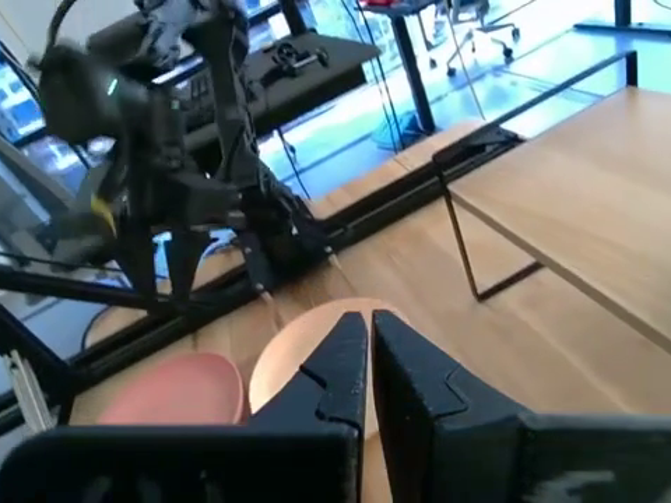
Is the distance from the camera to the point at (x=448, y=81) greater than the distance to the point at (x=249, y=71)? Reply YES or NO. YES
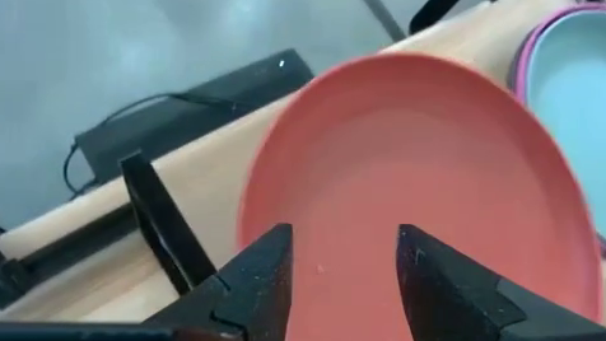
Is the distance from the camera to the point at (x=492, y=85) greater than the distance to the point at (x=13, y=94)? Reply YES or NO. NO
